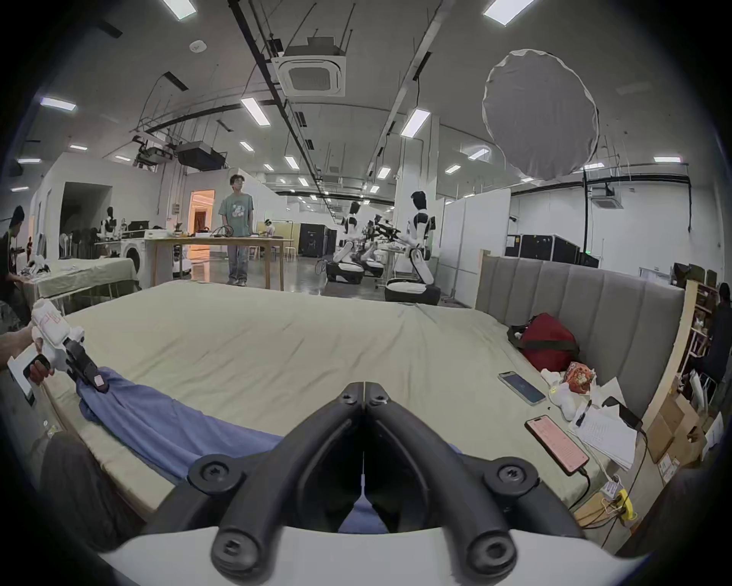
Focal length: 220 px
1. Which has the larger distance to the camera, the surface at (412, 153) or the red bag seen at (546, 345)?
The surface at (412, 153) is further.
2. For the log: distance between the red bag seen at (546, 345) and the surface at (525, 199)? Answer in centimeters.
roughly 861.1 cm
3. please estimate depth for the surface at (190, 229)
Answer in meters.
Roughly 5.699 m.
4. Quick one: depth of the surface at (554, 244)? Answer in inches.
It's roughly 110.6 in from the lens.
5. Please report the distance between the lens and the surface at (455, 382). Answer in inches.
18.4 in, roughly.
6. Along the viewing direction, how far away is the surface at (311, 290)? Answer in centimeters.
That's 339.8 cm.
